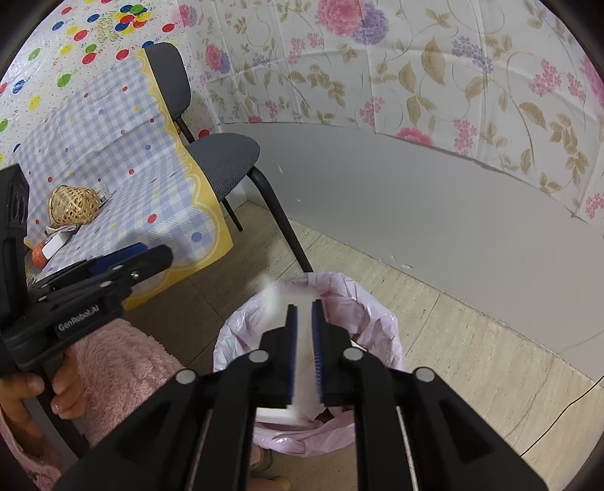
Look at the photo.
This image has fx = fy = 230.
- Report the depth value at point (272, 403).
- The photo places point (272, 403) at a depth of 63mm.
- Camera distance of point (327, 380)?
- Measured from the camera, point (327, 380) is 67mm away.
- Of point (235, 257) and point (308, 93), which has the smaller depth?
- Between point (235, 257) and point (308, 93), the one that comes first in depth is point (308, 93).
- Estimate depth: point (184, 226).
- Point (184, 226) has a depth from the camera of 264mm.
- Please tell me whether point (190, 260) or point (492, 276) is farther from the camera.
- In terms of distance to the camera, between point (190, 260) and point (492, 276) the larger belongs to point (492, 276).
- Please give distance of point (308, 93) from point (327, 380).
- A straight line from point (308, 93) to point (327, 380) would be 565mm long.
